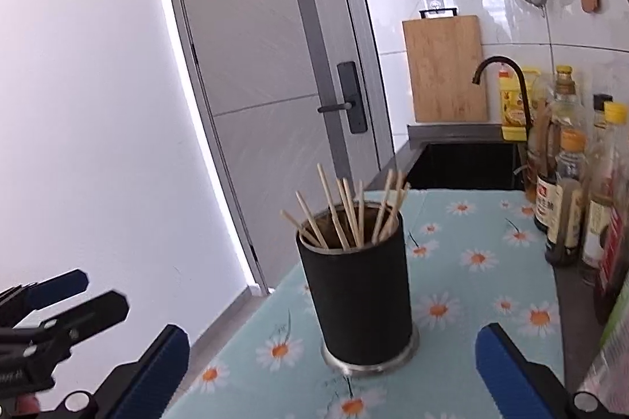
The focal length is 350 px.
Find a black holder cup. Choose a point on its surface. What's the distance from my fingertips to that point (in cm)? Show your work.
Where the fingertips would meet: pixel (334, 328), depth ≈ 12.9 cm
Black holder cup: pixel (360, 290), depth ≈ 32.1 cm
Forward = object depth - fingertip depth = 32.1 - 12.9 = 19.2 cm
Right of the fingertips ≈ 2.6 cm
Down from the fingertips ≈ 1.7 cm
Total distance = √(forward² + right² + down²) = √(19.2² + 2.6² + 1.7²) = 19.4 cm
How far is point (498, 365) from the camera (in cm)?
9.0
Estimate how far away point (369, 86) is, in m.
1.200
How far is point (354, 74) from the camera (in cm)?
119.3
